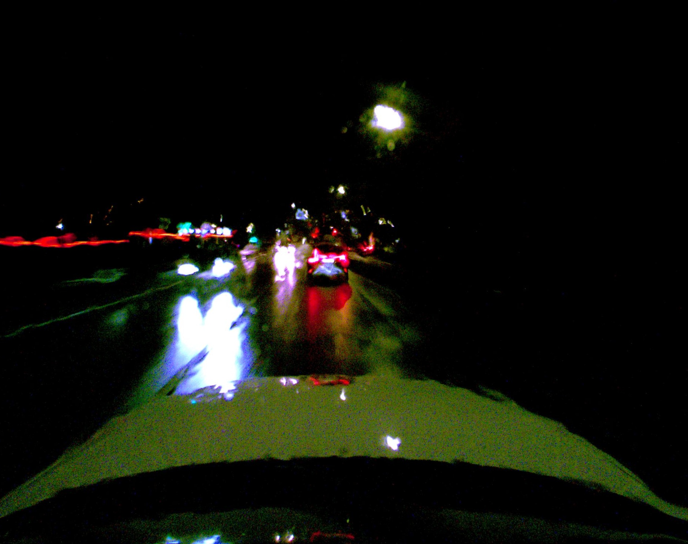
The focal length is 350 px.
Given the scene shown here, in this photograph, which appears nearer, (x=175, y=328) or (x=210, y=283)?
(x=175, y=328)

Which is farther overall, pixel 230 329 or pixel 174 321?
pixel 174 321

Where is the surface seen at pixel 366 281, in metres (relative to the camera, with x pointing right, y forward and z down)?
(0.89, 14.49, 0.38)

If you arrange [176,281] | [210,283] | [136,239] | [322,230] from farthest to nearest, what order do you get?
1. [322,230]
2. [136,239]
3. [176,281]
4. [210,283]

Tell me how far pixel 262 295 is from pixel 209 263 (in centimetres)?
361

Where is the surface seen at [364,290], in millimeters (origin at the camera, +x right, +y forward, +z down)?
(660, 12010, 592)

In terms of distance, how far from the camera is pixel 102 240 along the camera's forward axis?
771 inches

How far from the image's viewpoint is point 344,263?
1374 centimetres

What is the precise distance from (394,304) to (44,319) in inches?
300

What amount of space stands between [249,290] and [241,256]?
2895 millimetres

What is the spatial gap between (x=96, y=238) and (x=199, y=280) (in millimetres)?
11437

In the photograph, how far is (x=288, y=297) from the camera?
10194 millimetres

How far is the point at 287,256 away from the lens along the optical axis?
155 feet

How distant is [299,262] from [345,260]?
1.77m

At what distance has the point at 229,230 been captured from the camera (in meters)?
70.8

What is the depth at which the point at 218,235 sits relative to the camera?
214 feet

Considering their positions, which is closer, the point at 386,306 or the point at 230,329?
the point at 230,329

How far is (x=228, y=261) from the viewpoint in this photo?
1330 cm

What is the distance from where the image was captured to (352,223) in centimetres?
3436

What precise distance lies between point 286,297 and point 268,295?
612 mm

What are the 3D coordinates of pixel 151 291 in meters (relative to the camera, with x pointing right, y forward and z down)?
(-6.21, 11.12, 0.64)

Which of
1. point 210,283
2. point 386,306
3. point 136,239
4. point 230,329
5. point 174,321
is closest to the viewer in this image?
point 230,329

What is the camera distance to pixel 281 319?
7229mm
